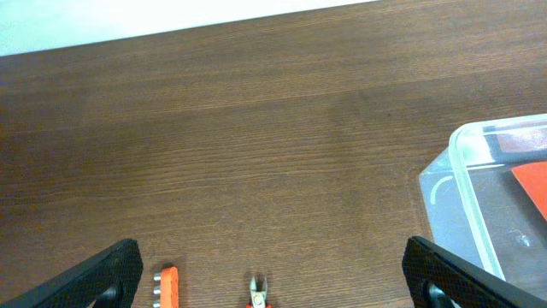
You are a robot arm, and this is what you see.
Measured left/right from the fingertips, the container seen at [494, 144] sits 19.8 centimetres right.
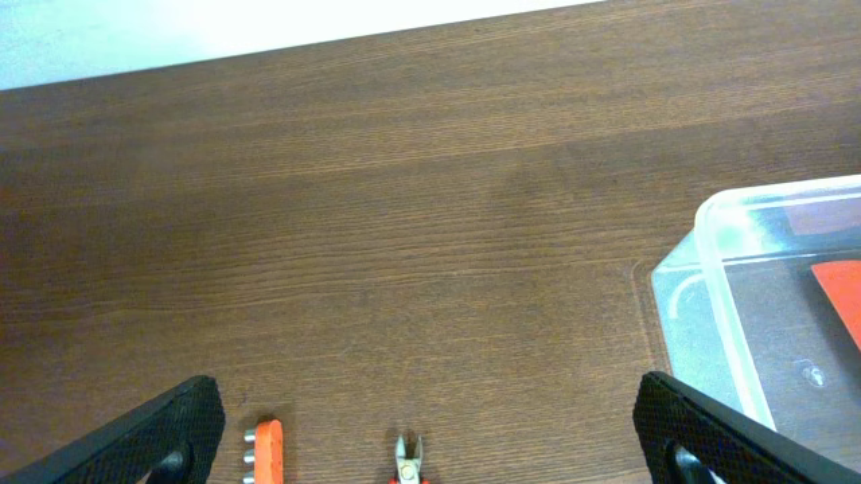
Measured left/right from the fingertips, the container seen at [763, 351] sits 21.6 centimetres right.
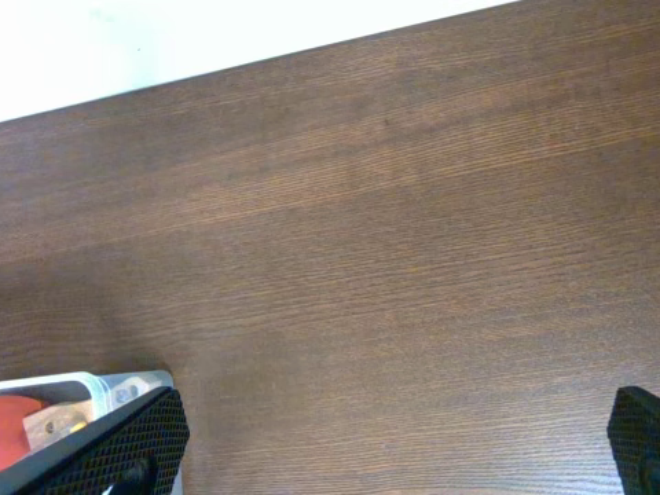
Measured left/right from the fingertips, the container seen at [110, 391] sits 20.9 centimetres left.
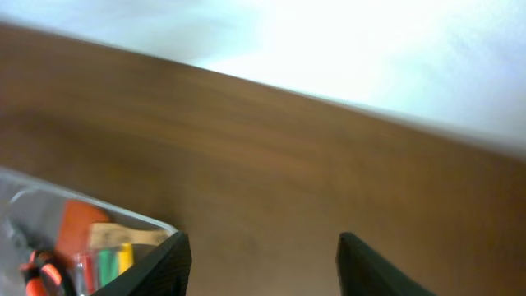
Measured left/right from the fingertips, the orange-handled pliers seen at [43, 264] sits 31.2 centimetres left.
